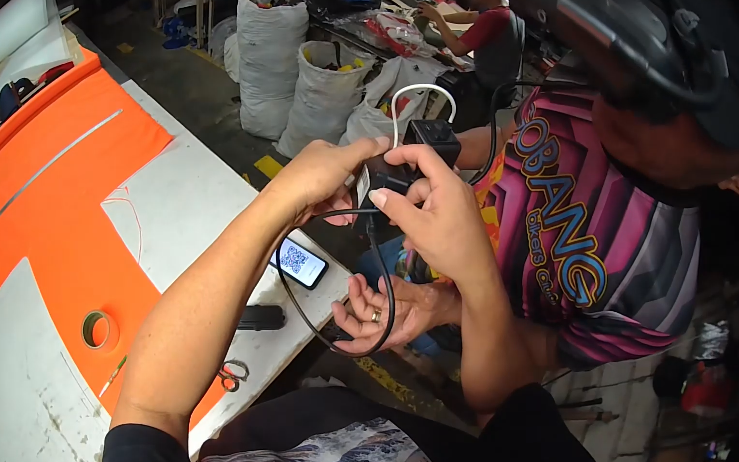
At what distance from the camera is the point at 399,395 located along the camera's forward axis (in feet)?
4.30

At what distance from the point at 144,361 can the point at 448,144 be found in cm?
35.9

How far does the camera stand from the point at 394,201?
26.2cm

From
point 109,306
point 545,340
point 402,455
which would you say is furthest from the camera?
point 109,306

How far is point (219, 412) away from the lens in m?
0.43

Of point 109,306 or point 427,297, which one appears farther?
point 109,306

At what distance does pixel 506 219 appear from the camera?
37.1 centimetres

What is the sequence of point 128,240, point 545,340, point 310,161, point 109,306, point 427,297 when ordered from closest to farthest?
point 310,161, point 427,297, point 545,340, point 109,306, point 128,240

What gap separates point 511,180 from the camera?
0.36m

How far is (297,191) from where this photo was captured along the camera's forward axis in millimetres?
248

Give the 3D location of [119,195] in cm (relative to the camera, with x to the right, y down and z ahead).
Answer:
(-64.7, -11.2, 57.3)

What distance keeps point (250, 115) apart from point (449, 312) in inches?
66.16

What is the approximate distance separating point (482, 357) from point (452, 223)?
0.509 ft

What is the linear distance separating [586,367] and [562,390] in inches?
57.73

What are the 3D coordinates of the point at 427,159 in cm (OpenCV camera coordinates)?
(5.1, -6.2, 25.3)

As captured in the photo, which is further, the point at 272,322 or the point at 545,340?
the point at 272,322

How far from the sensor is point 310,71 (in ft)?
3.91

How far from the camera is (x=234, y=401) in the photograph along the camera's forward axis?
1.517 feet

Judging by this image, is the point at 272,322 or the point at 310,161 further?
the point at 272,322

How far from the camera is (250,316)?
53.3cm

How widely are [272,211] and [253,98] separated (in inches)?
62.05

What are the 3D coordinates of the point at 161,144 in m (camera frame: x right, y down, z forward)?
(-0.587, -0.266, 0.677)

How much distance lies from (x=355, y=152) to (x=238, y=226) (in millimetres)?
127
